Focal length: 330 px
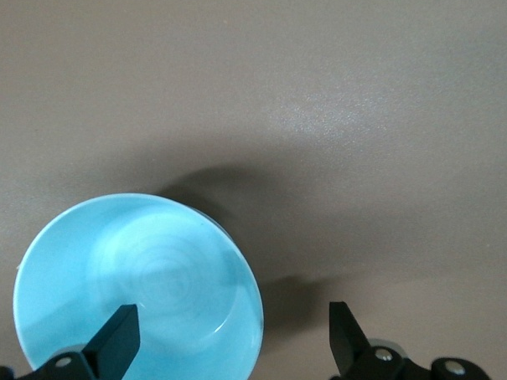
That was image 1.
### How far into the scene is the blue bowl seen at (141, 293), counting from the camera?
Approx. 20 cm.

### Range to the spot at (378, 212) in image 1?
Approx. 19 cm.

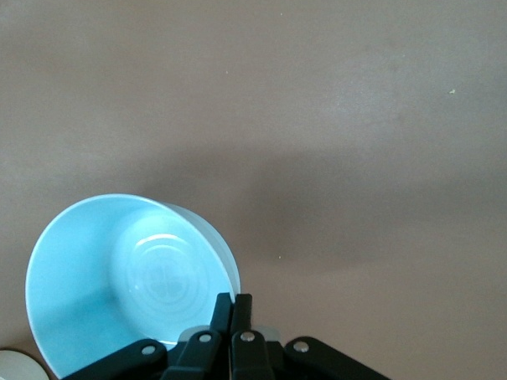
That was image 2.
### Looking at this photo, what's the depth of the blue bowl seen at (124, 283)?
Approx. 21 cm.

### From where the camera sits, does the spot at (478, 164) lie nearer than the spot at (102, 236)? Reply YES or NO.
NO.

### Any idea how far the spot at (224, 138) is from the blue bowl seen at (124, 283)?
Approx. 16 cm.

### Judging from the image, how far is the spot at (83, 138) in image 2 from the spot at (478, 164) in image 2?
Approx. 38 cm.

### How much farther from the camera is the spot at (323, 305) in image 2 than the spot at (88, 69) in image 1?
15 cm.

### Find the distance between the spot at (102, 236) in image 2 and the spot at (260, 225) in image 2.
Approx. 16 cm.

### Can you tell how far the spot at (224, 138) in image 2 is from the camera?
Approx. 31 cm.

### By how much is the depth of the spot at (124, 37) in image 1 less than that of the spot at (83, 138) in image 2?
14 cm.

